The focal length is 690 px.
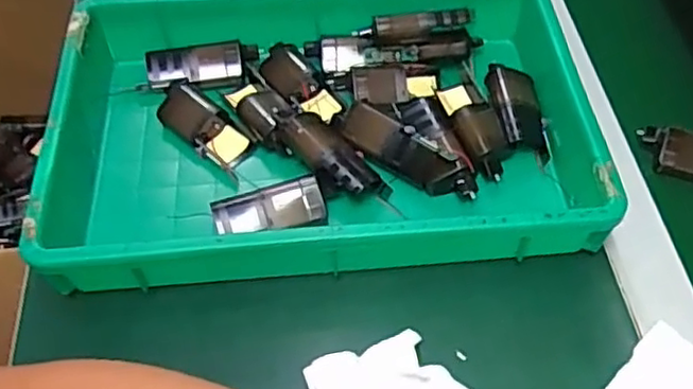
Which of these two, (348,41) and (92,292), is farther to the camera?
(348,41)

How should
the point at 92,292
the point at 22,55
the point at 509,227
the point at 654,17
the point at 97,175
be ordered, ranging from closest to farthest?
the point at 509,227 < the point at 92,292 < the point at 97,175 < the point at 654,17 < the point at 22,55

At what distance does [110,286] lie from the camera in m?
0.463

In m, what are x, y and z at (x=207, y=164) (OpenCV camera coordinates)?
(-0.105, -0.022, 0.531)

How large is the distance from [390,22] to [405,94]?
58 mm

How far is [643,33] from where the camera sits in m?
0.849

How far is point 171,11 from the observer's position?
1.873ft

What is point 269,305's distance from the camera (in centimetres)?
45.9

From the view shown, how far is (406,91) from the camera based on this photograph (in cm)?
55.4

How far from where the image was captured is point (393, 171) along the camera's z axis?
510mm

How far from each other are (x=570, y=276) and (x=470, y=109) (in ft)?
0.471

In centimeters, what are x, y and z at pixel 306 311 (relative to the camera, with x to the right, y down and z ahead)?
(-2.6, 7.7, 45.8)

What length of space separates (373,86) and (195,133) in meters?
0.143

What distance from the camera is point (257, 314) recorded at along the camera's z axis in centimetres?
45.9

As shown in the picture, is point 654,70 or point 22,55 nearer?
point 654,70

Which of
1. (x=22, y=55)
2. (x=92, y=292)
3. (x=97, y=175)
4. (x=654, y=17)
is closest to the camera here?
(x=92, y=292)

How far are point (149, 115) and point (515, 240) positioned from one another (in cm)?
31.6

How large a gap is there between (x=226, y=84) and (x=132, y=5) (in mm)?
95

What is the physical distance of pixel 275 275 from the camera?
0.468 meters

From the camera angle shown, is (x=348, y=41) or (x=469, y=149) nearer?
(x=469, y=149)

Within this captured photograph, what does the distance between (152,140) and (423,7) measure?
245 mm

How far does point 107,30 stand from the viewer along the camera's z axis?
1.904 ft

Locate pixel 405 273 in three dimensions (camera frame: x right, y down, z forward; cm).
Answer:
(4.1, 5.4, 47.2)
